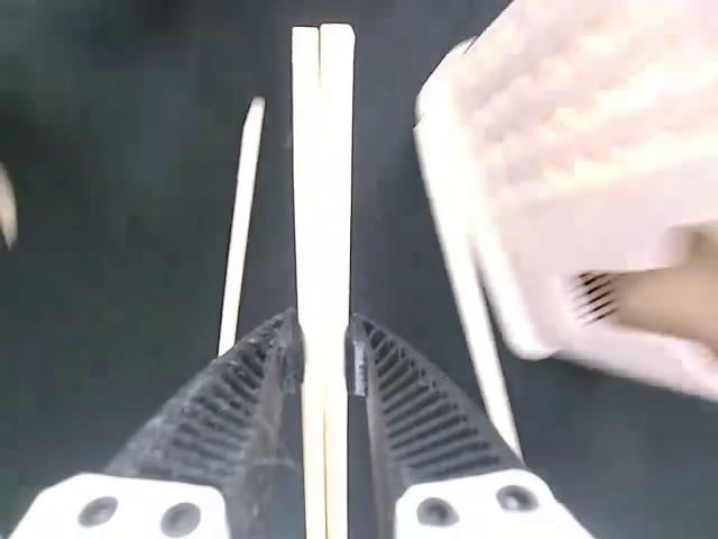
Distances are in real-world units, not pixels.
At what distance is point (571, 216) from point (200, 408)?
0.144 m

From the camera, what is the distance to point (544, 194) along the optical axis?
0.192 meters

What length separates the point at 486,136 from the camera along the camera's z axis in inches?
8.60

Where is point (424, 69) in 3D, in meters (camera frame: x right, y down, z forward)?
(0.034, -0.090, 0.238)

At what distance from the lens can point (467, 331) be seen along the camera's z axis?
0.238 metres

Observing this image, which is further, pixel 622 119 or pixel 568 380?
pixel 568 380

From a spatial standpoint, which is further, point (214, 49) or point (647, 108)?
point (214, 49)

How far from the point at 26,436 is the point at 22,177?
10.2 cm

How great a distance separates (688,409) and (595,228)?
5.93 inches

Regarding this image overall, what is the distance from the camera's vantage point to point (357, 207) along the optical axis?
229 mm

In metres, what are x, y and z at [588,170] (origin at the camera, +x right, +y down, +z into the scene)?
(0.077, -0.030, 0.166)

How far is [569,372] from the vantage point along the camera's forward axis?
24.7 centimetres

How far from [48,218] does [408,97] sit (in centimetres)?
16.2

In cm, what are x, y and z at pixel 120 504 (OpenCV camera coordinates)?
(-3.3, 3.5, 7.3)

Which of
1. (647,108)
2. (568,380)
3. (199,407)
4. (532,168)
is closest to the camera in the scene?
(199,407)

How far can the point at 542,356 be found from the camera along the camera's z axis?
0.803ft

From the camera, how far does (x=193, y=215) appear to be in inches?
8.49

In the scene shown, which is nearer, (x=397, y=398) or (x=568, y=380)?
(x=397, y=398)

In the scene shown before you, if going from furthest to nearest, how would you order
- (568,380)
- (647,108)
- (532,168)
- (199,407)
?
(568,380) → (532,168) → (647,108) → (199,407)

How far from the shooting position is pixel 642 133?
14.2 cm

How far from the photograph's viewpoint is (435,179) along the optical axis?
0.778ft

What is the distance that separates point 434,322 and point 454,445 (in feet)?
0.487

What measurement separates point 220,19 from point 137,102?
0.167 feet
